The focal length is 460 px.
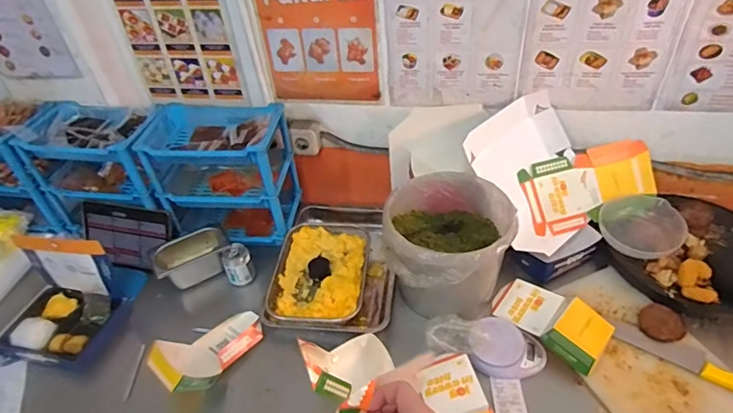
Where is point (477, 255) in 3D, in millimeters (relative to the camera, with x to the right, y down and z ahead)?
(203, 90, 836)

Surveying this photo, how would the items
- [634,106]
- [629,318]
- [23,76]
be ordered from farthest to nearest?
[23,76], [634,106], [629,318]

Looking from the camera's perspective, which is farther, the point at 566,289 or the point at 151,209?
the point at 151,209

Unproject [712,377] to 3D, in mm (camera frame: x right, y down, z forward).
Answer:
(628, 310, 831)

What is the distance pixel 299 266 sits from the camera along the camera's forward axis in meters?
1.114

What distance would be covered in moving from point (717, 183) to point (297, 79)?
1.072 m

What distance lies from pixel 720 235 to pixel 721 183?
0.434ft

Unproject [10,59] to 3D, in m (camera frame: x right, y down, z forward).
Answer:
(-0.888, -0.367, 1.139)

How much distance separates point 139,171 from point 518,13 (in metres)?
0.929

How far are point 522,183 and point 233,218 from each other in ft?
2.518

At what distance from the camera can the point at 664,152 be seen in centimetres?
109.9

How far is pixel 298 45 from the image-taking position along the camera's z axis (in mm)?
1096

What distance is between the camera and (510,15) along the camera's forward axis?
3.185ft

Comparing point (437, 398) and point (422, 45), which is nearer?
point (437, 398)

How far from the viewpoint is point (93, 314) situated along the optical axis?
107.1 centimetres

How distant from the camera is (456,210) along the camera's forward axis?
1.067 metres

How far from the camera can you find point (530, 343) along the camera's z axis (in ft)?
3.037

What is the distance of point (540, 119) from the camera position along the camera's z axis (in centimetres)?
109.5

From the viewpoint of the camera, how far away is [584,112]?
107.1 centimetres

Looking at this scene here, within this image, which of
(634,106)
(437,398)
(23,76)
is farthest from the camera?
(23,76)

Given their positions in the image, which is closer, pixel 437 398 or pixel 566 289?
pixel 437 398

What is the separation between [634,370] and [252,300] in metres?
0.833

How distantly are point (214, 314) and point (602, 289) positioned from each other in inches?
35.79
